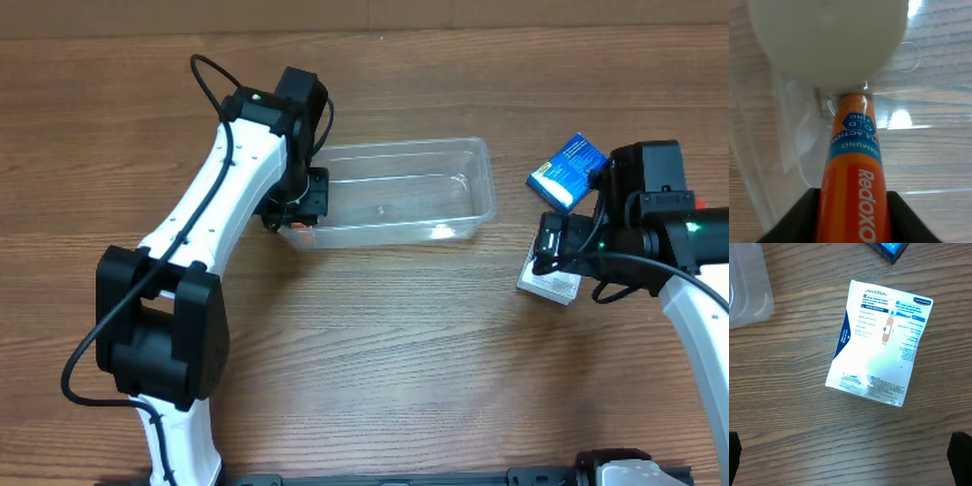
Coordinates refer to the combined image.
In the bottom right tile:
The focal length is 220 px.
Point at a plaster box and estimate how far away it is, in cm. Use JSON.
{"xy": [880, 344], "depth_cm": 20.9}
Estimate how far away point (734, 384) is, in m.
0.28
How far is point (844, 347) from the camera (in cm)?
21.6
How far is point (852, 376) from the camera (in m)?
0.22
